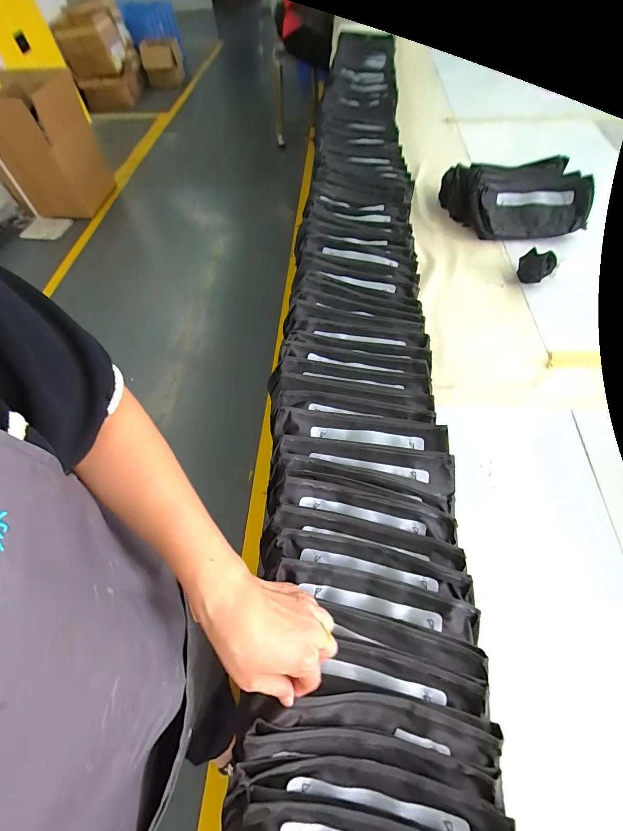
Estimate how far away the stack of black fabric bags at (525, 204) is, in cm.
83.0
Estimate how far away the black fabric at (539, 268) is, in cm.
72.0
